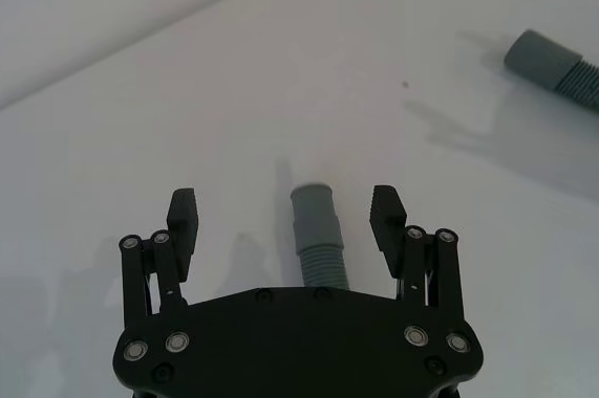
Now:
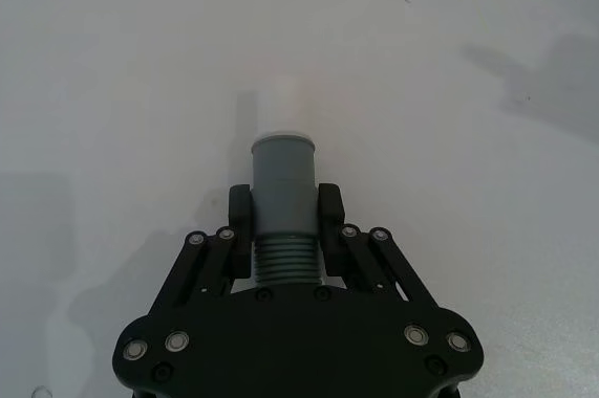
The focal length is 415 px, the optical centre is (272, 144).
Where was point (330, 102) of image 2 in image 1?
[345, 166]
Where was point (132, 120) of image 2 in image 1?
[203, 185]
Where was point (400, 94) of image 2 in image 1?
[396, 158]
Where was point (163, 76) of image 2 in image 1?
[223, 153]
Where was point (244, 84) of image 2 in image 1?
[282, 156]
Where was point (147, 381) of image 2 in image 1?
on the gripper
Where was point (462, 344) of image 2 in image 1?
on the gripper
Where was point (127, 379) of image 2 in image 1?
on the gripper
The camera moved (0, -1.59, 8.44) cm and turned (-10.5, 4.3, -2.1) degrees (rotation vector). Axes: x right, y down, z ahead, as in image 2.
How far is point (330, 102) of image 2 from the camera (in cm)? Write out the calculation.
Same point in image 1: (345, 166)
Lens distortion: small
With the camera's turn undone = (345, 166) rotated by (10.5, -4.3, 2.1) degrees = (314, 92)
Parallax in x = 314 - 330 = -16 px
Pixels from centre = 314 - 272 = 42 px
Depth = (focal length × move right - pixels from centre × move ahead) / parallax = (415 × 0 - 42 × 8.44) / (-16) = (0 - 354.48) / (-16) = -354.48 / (-16) = 22.2 cm
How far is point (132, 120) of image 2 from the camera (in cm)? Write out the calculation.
Same point in image 1: (203, 185)
Lens distortion: small
With the camera's turn undone = (203, 185) rotated by (10.5, -4.3, 2.1) degrees = (170, 106)
Parallax in x = 170 - 132 = 38 px
Pixels from centre = 170 - 272 = -102 px
Depth = (focal length × move right - pixels from centre × move ahead) / parallax = (415 × 0 - (-102) × 8.44) / 38 = (0 - (-860.88)) / 38 = 860.88 / 38 = 22.7 cm
